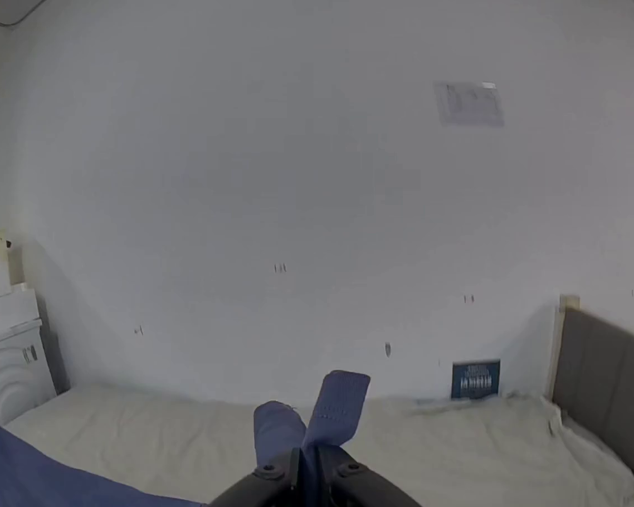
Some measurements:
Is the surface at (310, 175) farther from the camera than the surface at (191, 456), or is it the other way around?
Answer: The surface at (310, 175).
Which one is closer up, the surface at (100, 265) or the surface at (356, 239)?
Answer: The surface at (356, 239).
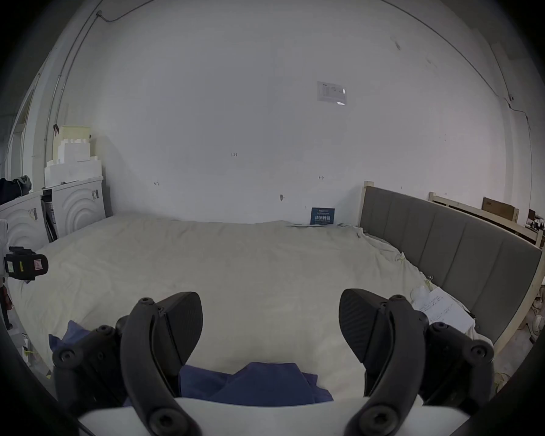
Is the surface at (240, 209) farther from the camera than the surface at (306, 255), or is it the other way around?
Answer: The surface at (240, 209).
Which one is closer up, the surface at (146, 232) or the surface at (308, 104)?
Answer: The surface at (146, 232).
